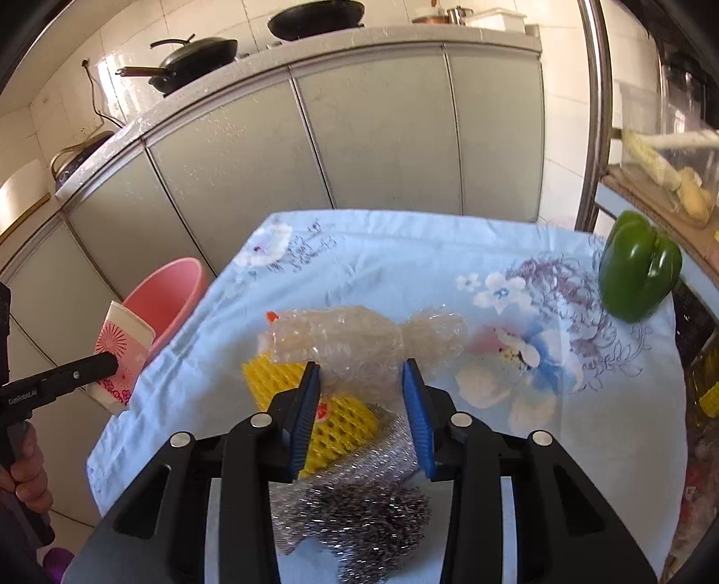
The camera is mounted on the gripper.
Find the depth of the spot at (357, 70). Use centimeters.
~49.8 cm
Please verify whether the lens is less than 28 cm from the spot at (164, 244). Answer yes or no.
no
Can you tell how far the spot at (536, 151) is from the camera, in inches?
~28.8 in
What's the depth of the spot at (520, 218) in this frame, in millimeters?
~909 mm
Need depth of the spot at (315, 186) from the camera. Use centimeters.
~67.5 cm
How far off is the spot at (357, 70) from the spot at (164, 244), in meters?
~0.681 m
